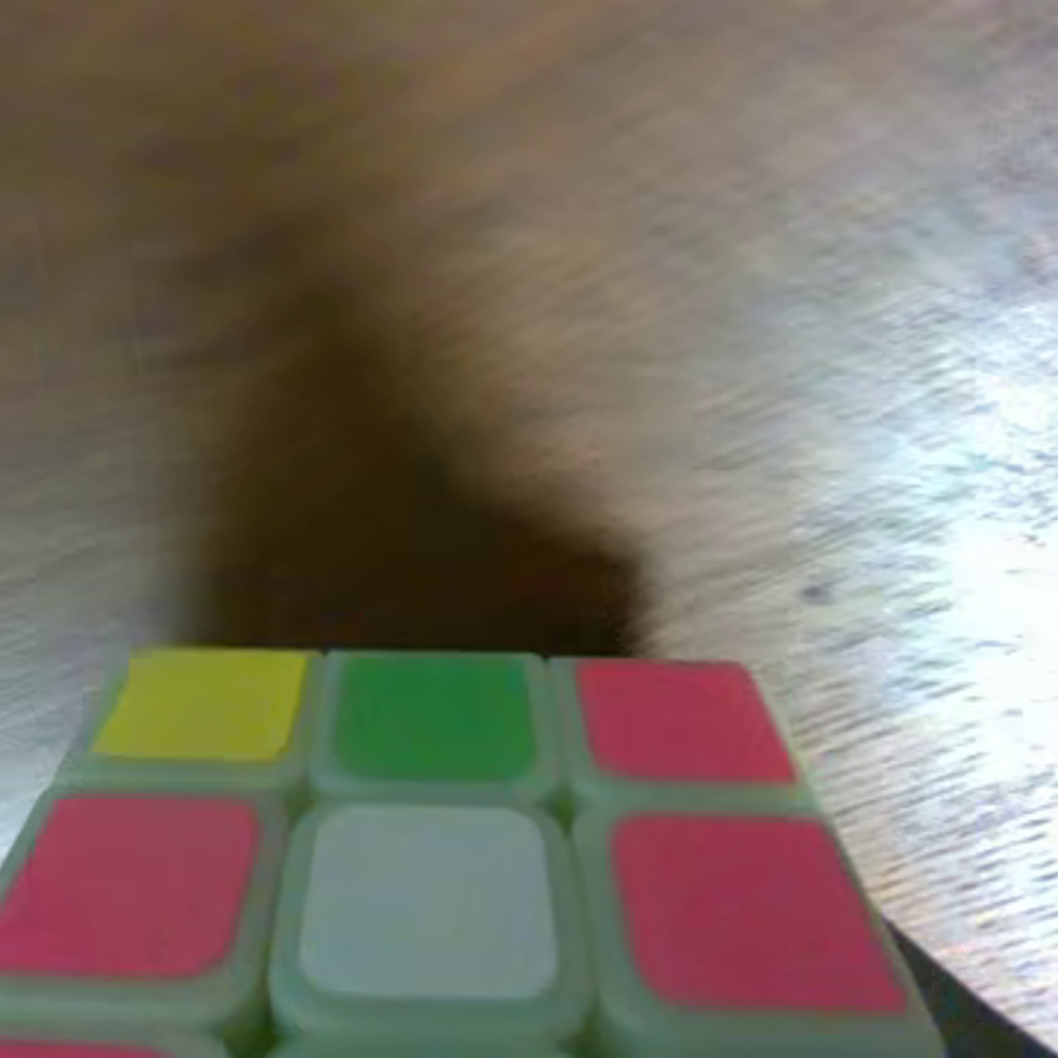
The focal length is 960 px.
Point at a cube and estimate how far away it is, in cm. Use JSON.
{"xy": [427, 927], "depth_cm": 6.0}
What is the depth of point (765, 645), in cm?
9.5
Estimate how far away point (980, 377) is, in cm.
8.1
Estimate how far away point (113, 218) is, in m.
0.079
